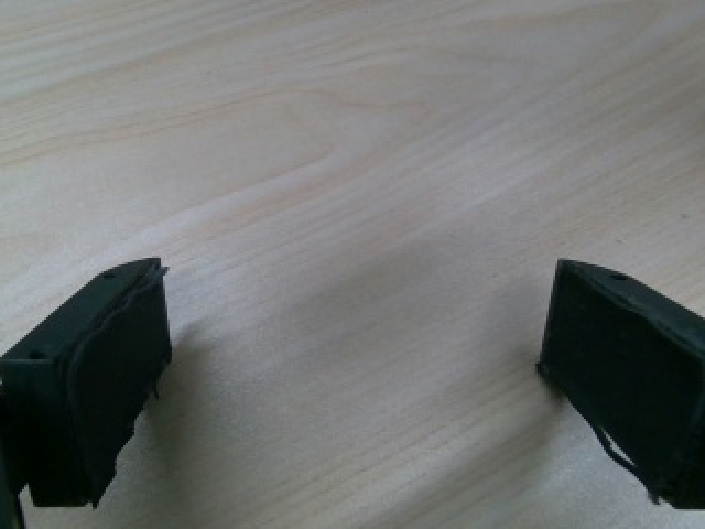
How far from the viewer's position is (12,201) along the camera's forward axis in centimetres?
11.6

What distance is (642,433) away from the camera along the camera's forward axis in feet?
0.234

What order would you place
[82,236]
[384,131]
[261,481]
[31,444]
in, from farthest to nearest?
[384,131], [82,236], [261,481], [31,444]

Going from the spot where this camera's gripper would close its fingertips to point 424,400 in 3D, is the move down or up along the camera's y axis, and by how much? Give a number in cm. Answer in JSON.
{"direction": "down", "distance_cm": 2.0}

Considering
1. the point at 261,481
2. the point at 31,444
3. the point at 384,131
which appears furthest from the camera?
the point at 384,131

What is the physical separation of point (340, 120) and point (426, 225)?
0.134ft

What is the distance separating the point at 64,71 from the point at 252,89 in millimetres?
58

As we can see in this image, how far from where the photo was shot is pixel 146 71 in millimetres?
140

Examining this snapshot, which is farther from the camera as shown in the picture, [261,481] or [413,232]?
[413,232]

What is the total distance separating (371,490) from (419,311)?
0.039 m

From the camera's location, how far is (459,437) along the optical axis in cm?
9.6

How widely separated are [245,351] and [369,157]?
0.061m

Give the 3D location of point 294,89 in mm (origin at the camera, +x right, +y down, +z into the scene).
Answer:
(-17, -51, 139)

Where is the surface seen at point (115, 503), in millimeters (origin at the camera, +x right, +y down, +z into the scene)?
(-45, 45, 86)

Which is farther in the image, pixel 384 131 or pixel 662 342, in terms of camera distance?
pixel 384 131

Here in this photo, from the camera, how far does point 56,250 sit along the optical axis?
11.0cm

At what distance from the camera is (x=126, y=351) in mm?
70

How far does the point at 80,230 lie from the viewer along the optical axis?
0.371 feet

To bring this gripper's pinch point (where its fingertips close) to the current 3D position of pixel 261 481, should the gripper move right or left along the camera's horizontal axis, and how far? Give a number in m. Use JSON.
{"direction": "left", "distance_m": 0.019}

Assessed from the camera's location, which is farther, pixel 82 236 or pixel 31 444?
pixel 82 236

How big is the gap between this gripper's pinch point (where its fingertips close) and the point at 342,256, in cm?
1.0

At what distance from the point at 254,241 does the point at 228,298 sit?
16mm

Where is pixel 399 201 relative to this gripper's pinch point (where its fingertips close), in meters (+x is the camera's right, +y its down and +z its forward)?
(0.011, -0.023, 0.009)

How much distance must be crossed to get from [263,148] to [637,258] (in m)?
0.097

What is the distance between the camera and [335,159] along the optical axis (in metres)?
0.128

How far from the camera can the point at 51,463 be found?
0.193 ft

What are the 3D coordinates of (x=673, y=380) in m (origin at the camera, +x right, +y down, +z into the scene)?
(0.042, 0.015, 0.066)
